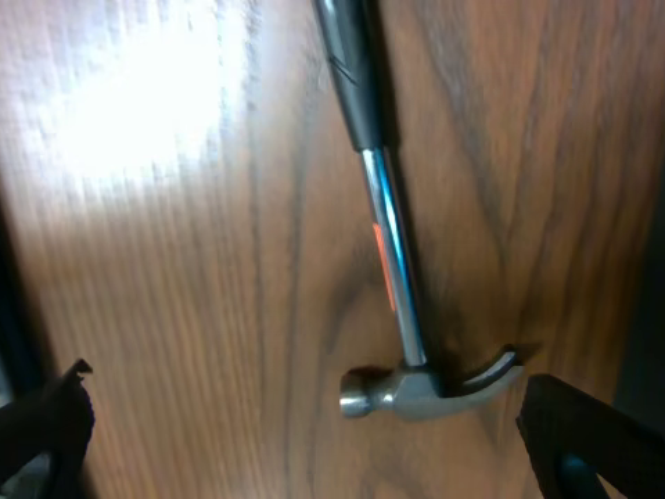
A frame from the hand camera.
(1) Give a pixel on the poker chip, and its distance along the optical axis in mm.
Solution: I don't see a poker chip.
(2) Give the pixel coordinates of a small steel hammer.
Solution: x=396, y=300
